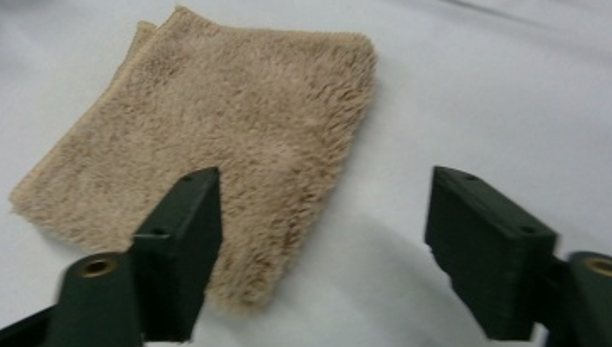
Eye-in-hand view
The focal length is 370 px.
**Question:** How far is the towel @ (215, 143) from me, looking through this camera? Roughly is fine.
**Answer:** 16 centimetres

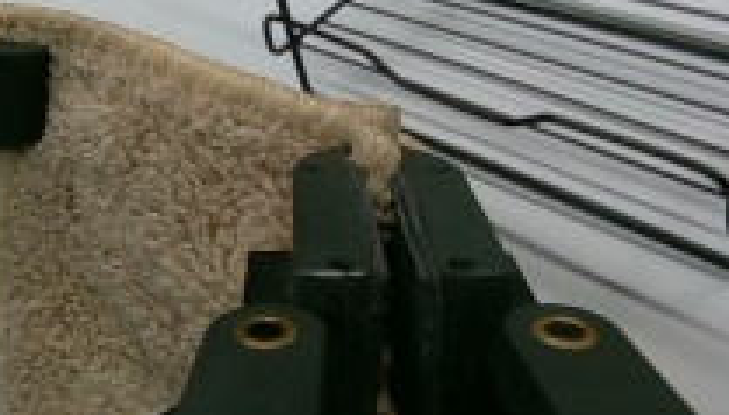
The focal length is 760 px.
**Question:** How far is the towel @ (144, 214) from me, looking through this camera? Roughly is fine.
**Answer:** 14 centimetres

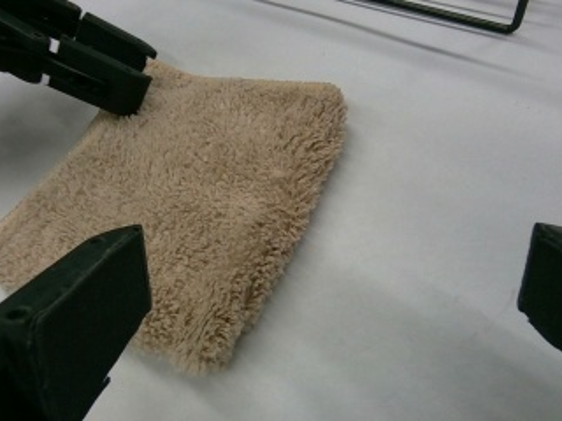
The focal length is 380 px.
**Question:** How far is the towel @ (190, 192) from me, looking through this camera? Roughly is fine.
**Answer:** 16 centimetres

